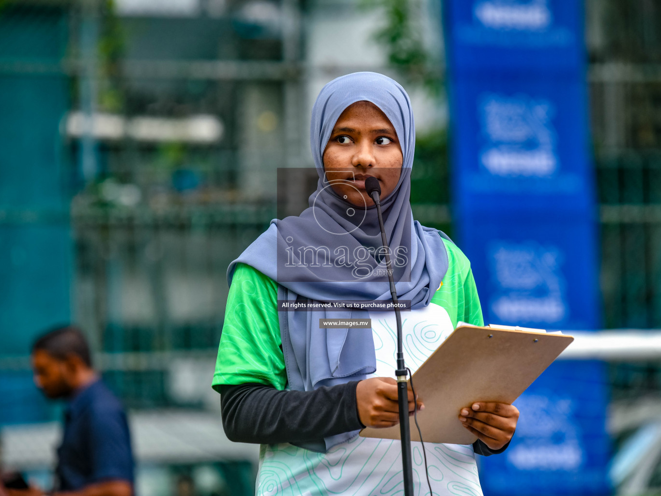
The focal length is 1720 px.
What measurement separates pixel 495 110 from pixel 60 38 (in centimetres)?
346

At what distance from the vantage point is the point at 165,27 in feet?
44.7

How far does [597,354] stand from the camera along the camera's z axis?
11.9 meters

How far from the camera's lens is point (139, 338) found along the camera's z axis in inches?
521

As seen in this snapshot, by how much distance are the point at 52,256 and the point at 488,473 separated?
3715 mm

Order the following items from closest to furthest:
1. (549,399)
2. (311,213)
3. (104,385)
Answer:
(311,213), (104,385), (549,399)

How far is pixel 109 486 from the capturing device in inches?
276

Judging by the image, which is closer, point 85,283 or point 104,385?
point 104,385

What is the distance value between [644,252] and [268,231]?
11239 millimetres

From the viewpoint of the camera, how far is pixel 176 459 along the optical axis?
1216 centimetres

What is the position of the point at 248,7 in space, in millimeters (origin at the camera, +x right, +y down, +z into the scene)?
(-669, -1959, 13967)

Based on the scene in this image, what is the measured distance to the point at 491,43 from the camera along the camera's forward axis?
12.6 metres

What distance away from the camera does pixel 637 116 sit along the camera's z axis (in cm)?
1454

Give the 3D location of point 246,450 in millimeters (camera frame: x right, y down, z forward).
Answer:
(-607, 1457, 12380)

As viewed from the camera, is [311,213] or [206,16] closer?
[311,213]

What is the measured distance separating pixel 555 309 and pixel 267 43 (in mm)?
3443

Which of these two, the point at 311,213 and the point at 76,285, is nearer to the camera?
the point at 311,213

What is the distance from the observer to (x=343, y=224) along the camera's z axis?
11.0 ft

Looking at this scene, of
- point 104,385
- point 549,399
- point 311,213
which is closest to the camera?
point 311,213

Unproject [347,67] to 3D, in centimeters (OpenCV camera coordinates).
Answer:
(14, -146, 1385)

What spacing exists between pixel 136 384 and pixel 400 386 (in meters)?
10.3

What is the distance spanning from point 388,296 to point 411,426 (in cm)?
26

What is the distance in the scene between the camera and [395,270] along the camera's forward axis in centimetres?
332
